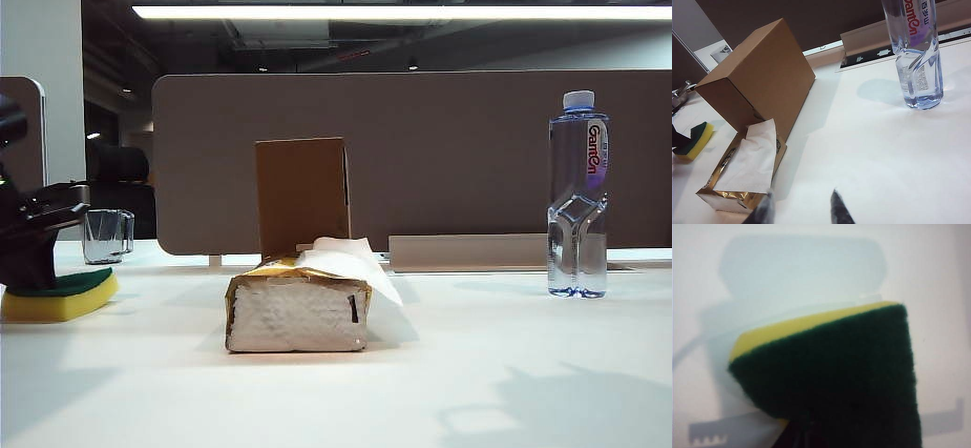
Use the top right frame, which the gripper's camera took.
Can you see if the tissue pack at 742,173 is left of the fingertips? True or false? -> True.
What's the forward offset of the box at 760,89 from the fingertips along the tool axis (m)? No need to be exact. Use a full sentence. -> The axial distance from the jaws to the box at 760,89 is 0.29m.
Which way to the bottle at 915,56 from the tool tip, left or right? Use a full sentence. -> Relative to the end effector, the bottle at 915,56 falls on the right.
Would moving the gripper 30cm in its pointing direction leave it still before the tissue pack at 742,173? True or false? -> False.
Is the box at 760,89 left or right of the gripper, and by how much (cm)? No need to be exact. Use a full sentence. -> The side offset from the fingertips to the box at 760,89 works out to 11cm left.
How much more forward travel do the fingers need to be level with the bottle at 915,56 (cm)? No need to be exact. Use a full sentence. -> Along the gripper's pointing direction, the bottle at 915,56 lies ahead of the fingertips by 23cm.
